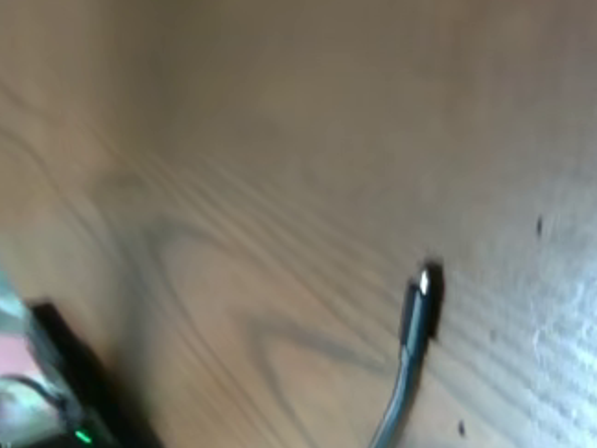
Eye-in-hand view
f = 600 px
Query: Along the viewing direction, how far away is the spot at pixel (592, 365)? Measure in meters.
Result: The depth of the spot at pixel (592, 365) is 0.161 m.
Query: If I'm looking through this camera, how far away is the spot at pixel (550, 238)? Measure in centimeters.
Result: Relative to the camera, the spot at pixel (550, 238) sits at a depth of 16.5 cm.
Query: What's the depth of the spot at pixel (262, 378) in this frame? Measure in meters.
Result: From where the picture was taken, the spot at pixel (262, 378) is about 0.297 m away.
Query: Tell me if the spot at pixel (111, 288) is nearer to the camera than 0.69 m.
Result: Yes.
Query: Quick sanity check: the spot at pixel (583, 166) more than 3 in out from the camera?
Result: Yes.
